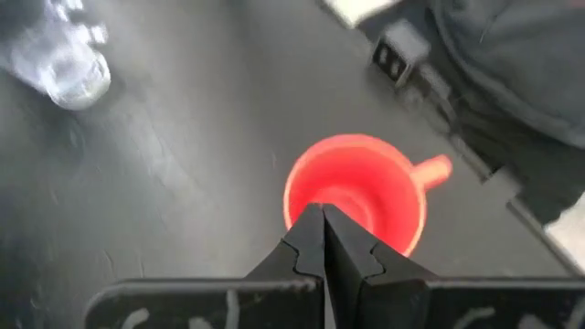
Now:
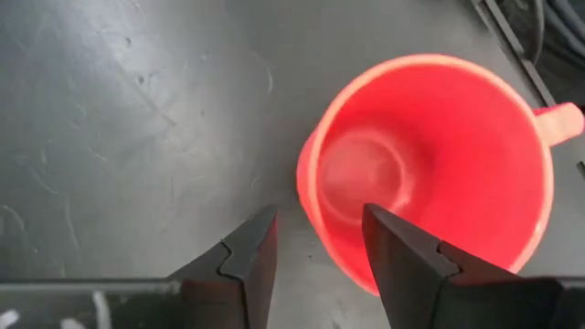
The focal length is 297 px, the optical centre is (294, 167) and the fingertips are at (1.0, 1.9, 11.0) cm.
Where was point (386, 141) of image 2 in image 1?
[348, 193]
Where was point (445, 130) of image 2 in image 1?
[378, 181]
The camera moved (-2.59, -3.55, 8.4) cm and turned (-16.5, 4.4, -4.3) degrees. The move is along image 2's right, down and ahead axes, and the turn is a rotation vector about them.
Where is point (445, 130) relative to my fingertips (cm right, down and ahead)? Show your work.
Same point in image 1: (378, 181)
Lens distortion: small
Corrected for the turn = (378, 181) rotated by (16.5, -4.4, 4.3) degrees = (357, 100)
Shift in x = 357 - 445 = -88 px
Pixels from centre = 357 - 294 = 63 px
Depth = (focal length × move right - pixels from centre × move ahead) / shift = (297 × (-2.59) - 63 × 8.4) / (-88) = (-769.23 - 529.2) / (-88) = -1298.43 / (-88) = 14.8 cm
Right of the camera = (x - centre x) × depth / focal length = (445 - 294) × 14.8 / 297 = 7.5 cm
Down from the camera = (y - centre y) × depth / focal length = (130 - 167) × 14.8 / 297 = -1.8 cm
Offset = (right, down, depth) - fingertips = (7.5, -1.8, 14.8) - (1.0, 1.9, 11.0) = (6.5, -3.7, 3.8) cm
Would closing now pinch that exact spot? no
